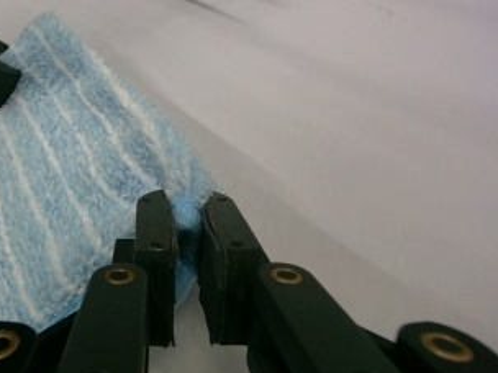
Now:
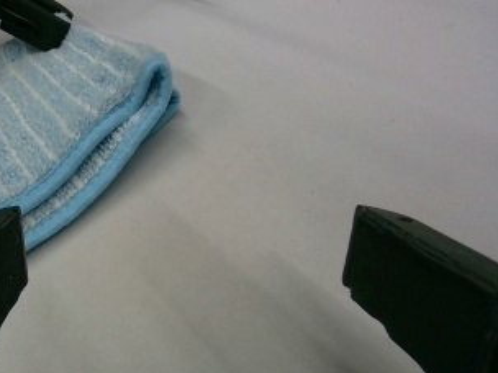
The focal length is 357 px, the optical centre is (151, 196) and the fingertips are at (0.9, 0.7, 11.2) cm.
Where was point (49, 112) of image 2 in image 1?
[39, 224]
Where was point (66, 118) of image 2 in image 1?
[61, 244]
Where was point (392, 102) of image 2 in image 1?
out of view
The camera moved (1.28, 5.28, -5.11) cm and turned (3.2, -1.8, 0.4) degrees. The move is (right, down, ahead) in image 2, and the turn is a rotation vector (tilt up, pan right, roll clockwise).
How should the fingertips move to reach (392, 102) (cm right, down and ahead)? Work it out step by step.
Match in image 1: out of view, so can't triangulate
Depth ≈ 16.1 cm
Right of the camera = (x - centre x) × depth / focal length = (392 - 151) × 16.1 / 357 = 10.9 cm
Down from the camera = (y - centre y) × depth / focal length = (102 - 196) × 16.1 / 357 = -4.2 cm
From the fingertips = (right, down, depth) - fingertips = (10.9, -4.2, 16.1) - (0.9, 0.7, 11.2) = (10.0, -4.9, 4.9) cm
Between the fingers? no
